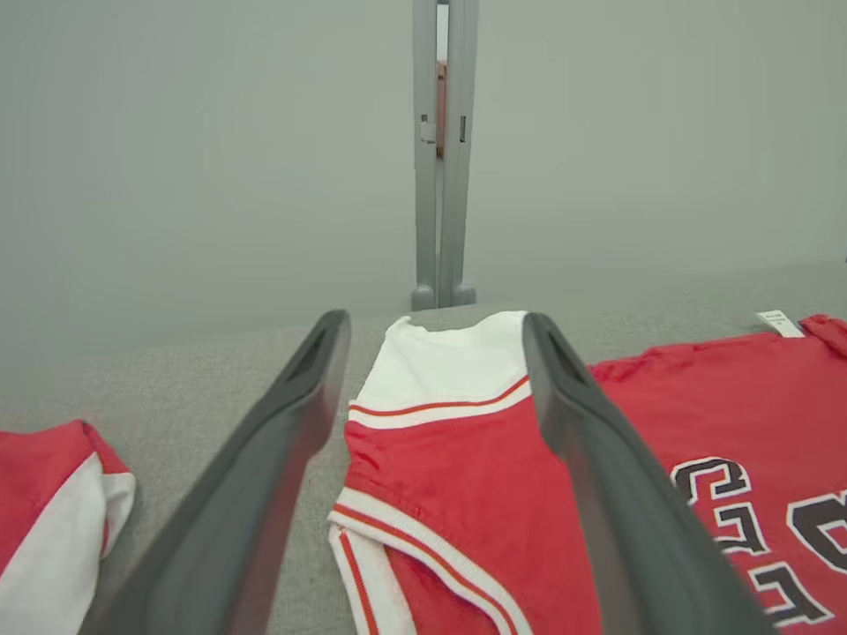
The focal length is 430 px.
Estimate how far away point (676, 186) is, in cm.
72.9
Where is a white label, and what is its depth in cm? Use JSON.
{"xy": [776, 318], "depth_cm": 36.7}
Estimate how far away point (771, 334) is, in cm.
35.0
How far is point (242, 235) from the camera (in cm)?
60.9
